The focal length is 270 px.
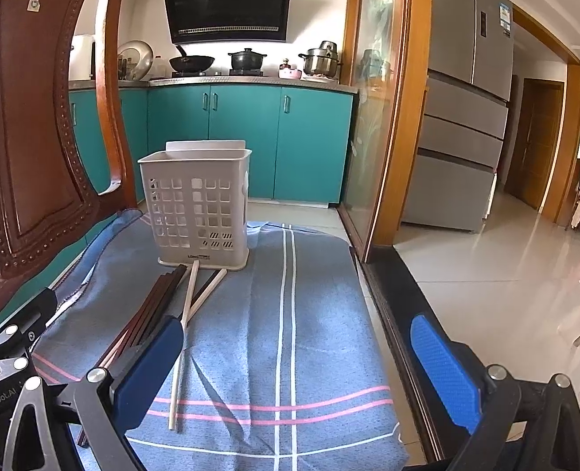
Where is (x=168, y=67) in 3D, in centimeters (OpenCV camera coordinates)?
(-86.7, -117.9, 151.5)

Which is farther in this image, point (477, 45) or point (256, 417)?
point (477, 45)

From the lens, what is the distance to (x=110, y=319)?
9.67 inches

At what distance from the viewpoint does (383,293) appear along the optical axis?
3.240 ft

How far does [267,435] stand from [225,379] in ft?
0.21

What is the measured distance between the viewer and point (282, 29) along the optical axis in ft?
4.83

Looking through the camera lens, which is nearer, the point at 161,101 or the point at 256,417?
the point at 256,417

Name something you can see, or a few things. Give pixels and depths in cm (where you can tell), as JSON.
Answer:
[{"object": "holder", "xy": [198, 207], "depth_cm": 32.0}, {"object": "chopsticks", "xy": [156, 318]}, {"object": "cloth", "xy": [324, 305], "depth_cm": 29.7}, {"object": "tiled floor", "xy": [502, 269], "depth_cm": 120.9}, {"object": "fridge", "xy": [461, 106], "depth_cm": 119.1}]

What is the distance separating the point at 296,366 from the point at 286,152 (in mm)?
1428

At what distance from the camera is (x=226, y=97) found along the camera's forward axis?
136.4cm

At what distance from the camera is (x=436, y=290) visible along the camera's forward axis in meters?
1.04

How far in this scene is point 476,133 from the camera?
1.25m

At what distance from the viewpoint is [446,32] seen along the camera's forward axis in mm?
996

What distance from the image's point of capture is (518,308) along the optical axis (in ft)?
3.03

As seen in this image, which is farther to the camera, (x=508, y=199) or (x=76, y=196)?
(x=508, y=199)

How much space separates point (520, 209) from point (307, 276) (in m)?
3.49

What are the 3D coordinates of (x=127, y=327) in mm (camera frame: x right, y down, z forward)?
(-174, 97, 242)

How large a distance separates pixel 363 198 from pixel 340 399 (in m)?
1.13
